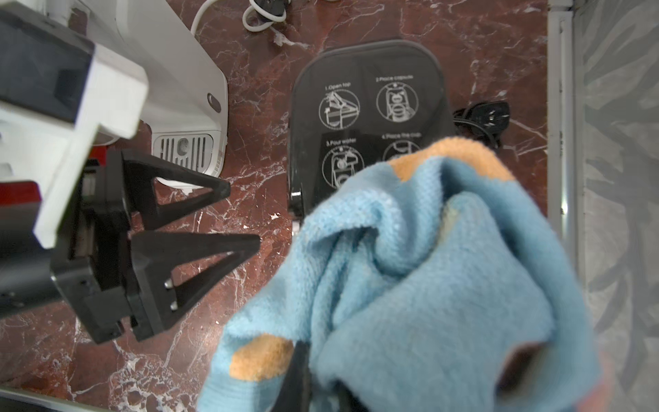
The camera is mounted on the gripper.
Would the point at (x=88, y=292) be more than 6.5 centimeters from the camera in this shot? yes
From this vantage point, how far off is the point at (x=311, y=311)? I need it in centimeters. 8.1 centimeters
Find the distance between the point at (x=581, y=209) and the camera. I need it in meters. 0.376 meters
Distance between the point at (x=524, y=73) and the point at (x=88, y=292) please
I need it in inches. 21.9 inches
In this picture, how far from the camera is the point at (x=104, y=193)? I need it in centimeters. 13.9 centimeters
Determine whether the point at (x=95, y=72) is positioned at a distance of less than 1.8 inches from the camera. no
